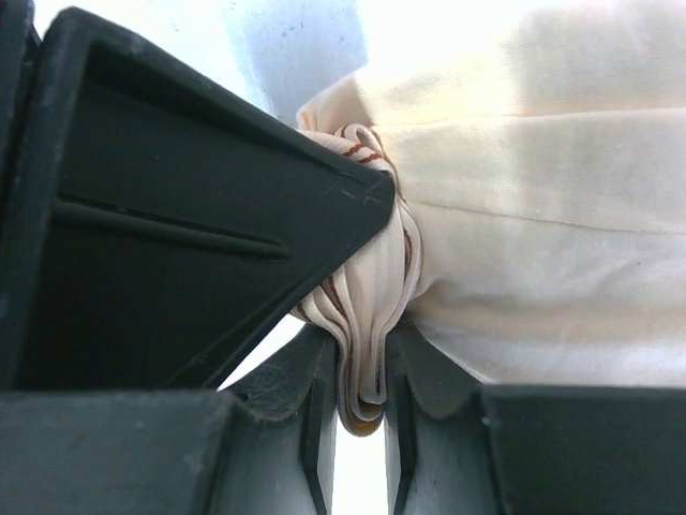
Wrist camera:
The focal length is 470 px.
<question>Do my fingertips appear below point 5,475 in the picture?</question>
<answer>No.</answer>
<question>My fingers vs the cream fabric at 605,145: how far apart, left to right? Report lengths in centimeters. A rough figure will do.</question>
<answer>5 cm right to line up with the cream fabric at 605,145.</answer>
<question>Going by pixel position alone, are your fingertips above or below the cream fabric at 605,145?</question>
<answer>In the photo, the fingertips are below the cream fabric at 605,145.</answer>
